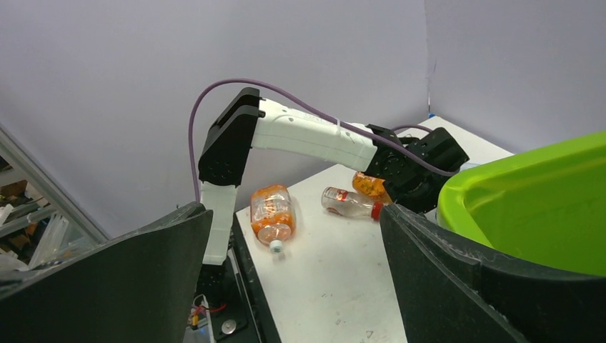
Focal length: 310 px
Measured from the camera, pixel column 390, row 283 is 0.600 m away.
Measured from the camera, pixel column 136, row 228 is 0.836 m away.
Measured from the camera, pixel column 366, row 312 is 0.568 m away.
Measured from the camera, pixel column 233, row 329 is 0.598 m away.
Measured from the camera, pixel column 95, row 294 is 0.067 m away.
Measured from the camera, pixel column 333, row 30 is 0.773 m away.
